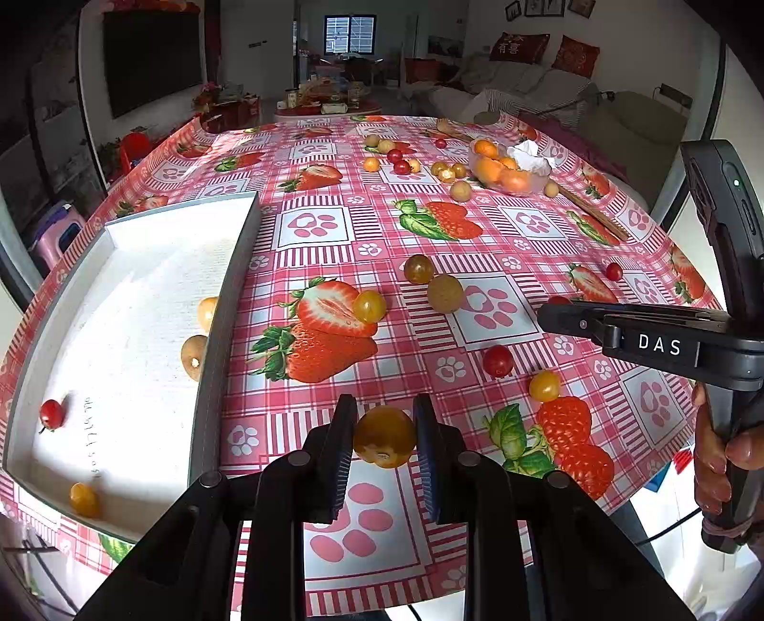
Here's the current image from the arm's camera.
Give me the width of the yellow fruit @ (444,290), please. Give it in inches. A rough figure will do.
1 inch
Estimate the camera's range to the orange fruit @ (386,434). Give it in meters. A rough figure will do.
0.10 meters
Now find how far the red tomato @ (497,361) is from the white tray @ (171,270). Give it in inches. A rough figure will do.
11 inches
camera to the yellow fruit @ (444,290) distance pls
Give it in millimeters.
191 millimeters
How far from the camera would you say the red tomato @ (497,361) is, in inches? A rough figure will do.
6 inches
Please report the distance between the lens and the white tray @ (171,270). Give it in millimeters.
212 millimeters
